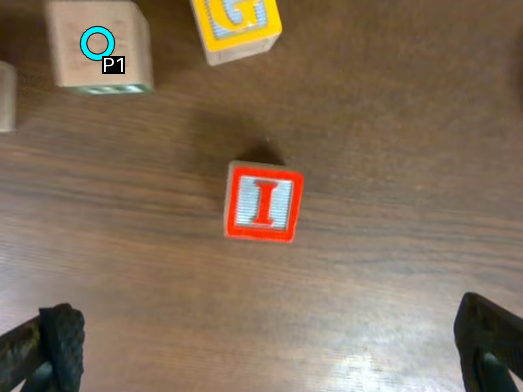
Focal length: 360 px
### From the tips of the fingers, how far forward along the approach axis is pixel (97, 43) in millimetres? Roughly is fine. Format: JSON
{"value_mm": 73}

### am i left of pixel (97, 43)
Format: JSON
{"value": false}

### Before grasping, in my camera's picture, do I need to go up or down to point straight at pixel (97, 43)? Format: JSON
{"value": "up"}

